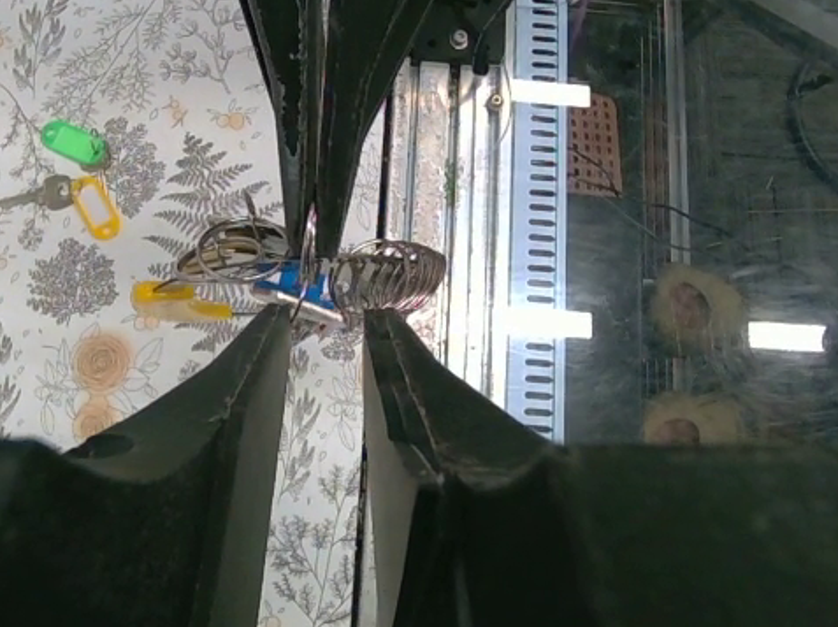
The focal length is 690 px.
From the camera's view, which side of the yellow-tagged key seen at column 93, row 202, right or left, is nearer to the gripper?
Right.
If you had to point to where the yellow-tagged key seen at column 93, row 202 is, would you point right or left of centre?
Left.
